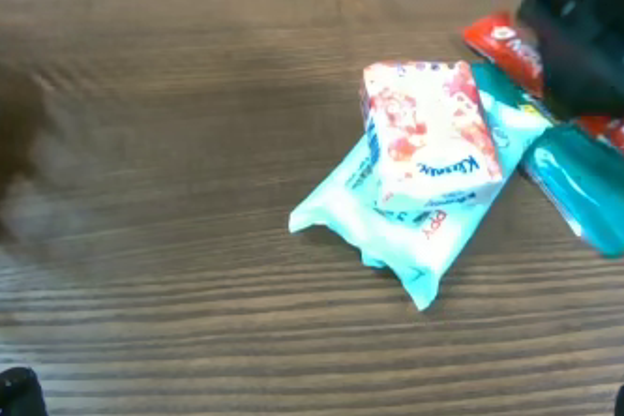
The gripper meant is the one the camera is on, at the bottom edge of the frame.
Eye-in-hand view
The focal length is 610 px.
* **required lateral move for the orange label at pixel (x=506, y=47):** Right
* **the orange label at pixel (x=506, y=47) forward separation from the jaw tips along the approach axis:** 11.7 inches
